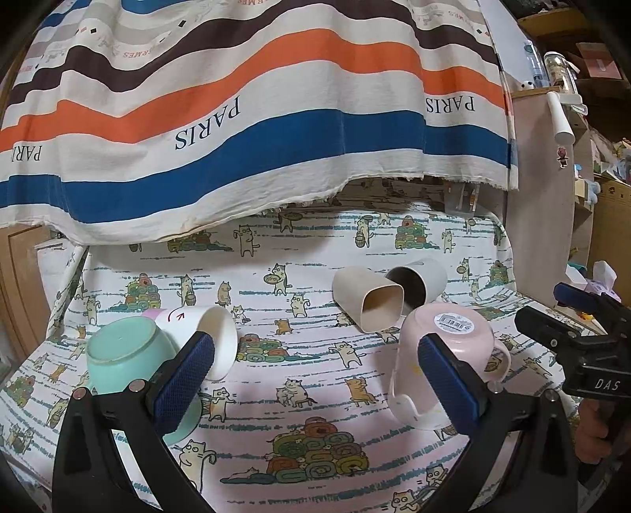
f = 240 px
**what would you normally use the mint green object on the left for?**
holding drinks

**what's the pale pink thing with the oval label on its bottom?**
it's a mug turned so its base faces the camera.

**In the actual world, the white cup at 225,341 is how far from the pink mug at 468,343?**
9.9 inches.

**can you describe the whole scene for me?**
several cups and a mug are lying around on a white cloth printed with little cartoon cats. a striped cloth with paris written on it hangs across the top, and there are cluttered shelves off to the right. black gripper jaws with blue pads reach in from the bottom, and part of another gripper and someone's fingers show at the right edge.

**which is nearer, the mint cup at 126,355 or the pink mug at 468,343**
The mint cup.

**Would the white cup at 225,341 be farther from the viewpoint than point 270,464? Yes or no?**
Yes.

